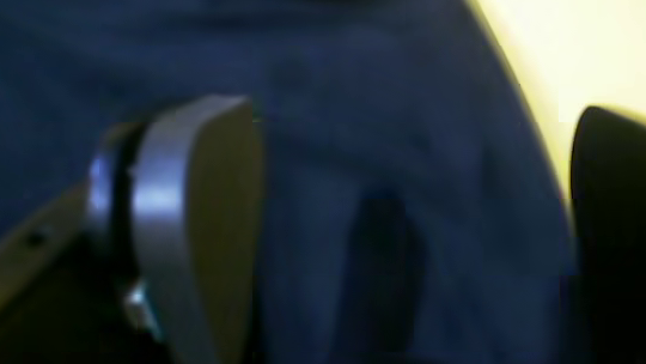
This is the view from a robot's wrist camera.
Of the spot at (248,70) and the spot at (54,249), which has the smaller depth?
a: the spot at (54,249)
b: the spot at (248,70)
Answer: a
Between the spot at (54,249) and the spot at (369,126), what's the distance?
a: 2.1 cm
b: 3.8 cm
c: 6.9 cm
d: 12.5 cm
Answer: d
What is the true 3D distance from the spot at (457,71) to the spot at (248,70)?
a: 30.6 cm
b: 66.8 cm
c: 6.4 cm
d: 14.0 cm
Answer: c
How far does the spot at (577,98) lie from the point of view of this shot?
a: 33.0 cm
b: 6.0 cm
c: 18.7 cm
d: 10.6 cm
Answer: c
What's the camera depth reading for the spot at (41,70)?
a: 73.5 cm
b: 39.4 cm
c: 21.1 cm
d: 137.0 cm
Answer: c
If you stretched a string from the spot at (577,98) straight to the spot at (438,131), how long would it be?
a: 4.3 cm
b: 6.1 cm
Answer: a
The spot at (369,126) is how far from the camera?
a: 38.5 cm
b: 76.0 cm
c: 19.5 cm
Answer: c
